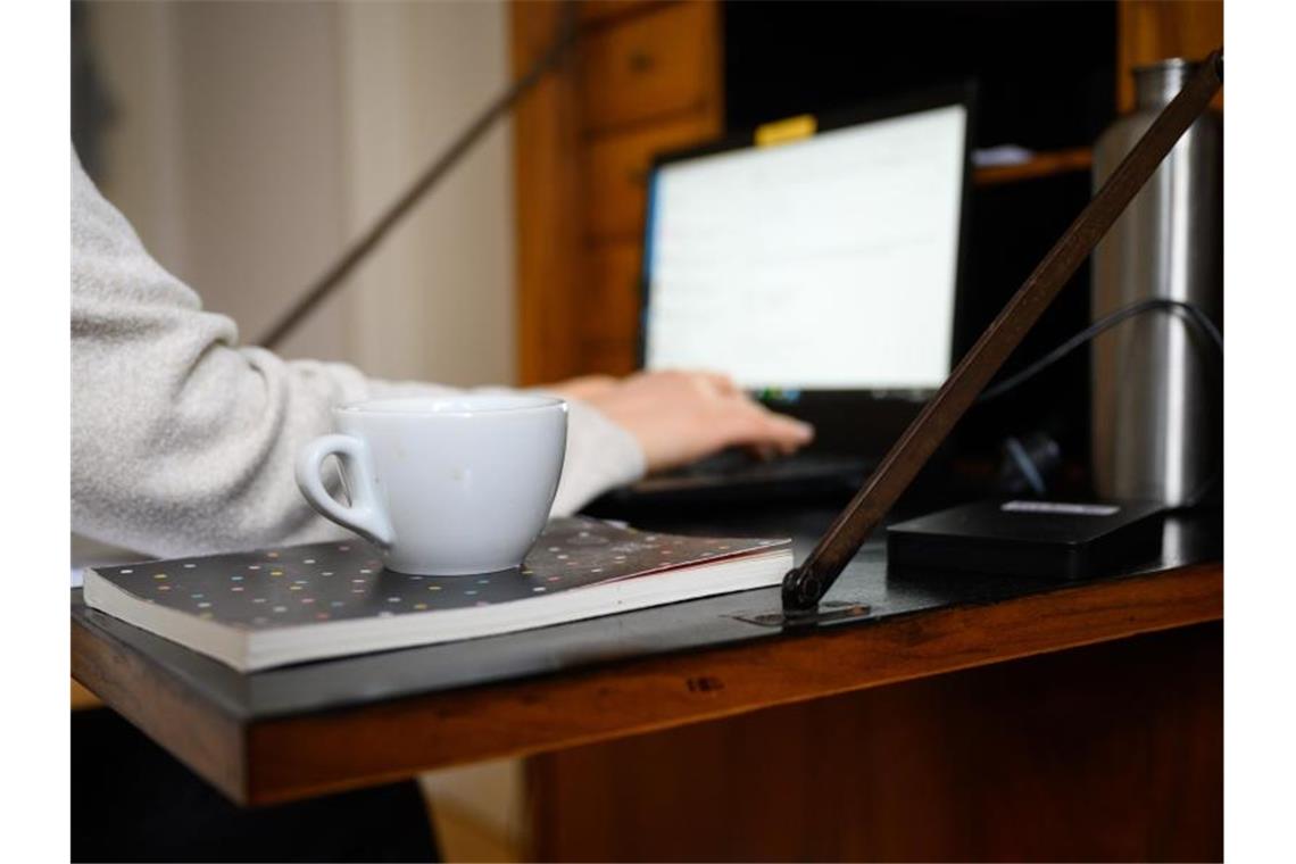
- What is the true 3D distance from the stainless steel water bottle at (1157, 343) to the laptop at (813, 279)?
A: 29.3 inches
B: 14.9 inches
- B: 14.9 inches
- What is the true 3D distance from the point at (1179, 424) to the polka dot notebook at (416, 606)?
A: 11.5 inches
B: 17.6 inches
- B: 17.6 inches
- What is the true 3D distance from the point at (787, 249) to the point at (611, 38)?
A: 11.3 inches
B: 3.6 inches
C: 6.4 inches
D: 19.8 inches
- D: 19.8 inches
